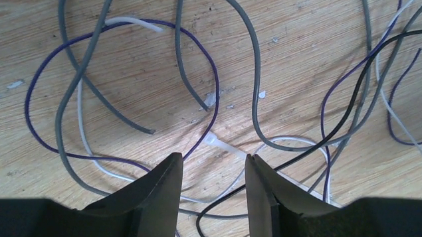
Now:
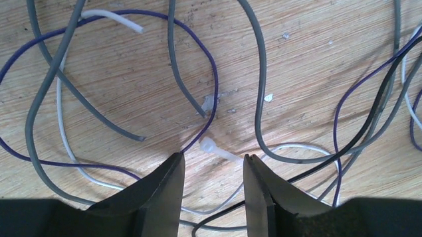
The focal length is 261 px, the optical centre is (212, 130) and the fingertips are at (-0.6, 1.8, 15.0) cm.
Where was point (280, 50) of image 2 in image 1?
[271, 52]
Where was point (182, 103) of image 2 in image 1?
[187, 100]
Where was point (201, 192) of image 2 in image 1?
[203, 183]
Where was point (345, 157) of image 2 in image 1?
[333, 149]
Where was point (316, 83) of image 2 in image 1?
[302, 81]
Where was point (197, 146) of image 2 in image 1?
[200, 140]
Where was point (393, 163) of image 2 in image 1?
[376, 154]
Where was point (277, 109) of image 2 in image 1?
[270, 105]
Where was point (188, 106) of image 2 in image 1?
[192, 103]
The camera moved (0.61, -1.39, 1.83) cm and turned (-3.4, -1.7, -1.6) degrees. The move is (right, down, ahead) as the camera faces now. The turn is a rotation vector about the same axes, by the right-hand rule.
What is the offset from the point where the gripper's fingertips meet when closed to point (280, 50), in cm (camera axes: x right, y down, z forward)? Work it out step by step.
Same point in image 1: (271, 52)
Lens distortion: small
Without the rotation = (271, 52) rotated by (3.4, 1.7, 1.6) degrees = (283, 36)
Shift in y = 36 - 50 = -14 px
Pixels from centre = 36 - 130 = -94 px
Depth = (focal length × move down - pixels from centre × move ahead) / shift = (261 × (-1.39) - (-94) × 1.83) / (-14) = (-362.79 - (-172.02)) / (-14) = -190.77 / (-14) = 13.6 cm
Right of the camera = (x - centre x) × depth / focal length = (280 - 212) × 13.6 / 261 = 3.5 cm
Down from the camera = (y - centre y) × depth / focal length = (50 - 130) × 13.6 / 261 = -4.2 cm
From the fingertips = (right, down, depth) - fingertips = (3.5, -4.2, 13.6) - (-0.6, 1.8, 15.0) = (4.1, -6.0, -1.4) cm
If I closed now, would that point be between the fingertips? no
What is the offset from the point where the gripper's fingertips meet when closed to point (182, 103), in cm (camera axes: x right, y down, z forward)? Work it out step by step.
Same point in image 1: (187, 100)
Lens distortion: small
Without the rotation = (187, 100) rotated by (3.4, 1.7, 1.6) degrees = (196, 84)
Shift in y = 84 - 103 = -19 px
Pixels from centre = 84 - 130 = -46 px
Depth = (focal length × move down - pixels from centre × move ahead) / shift = (261 × (-1.39) - (-46) × 1.83) / (-19) = (-362.79 - (-84.18)) / (-19) = -278.61 / (-19) = 14.7 cm
Right of the camera = (x - centre x) × depth / focal length = (182 - 212) × 14.7 / 261 = -1.7 cm
Down from the camera = (y - centre y) × depth / focal length = (103 - 130) × 14.7 / 261 = -1.5 cm
From the fingertips = (right, down, depth) - fingertips = (-1.7, -1.5, 14.7) - (-0.6, 1.8, 15.0) = (-1.1, -3.3, -0.3) cm
If I closed now, would that point be between the fingertips? no
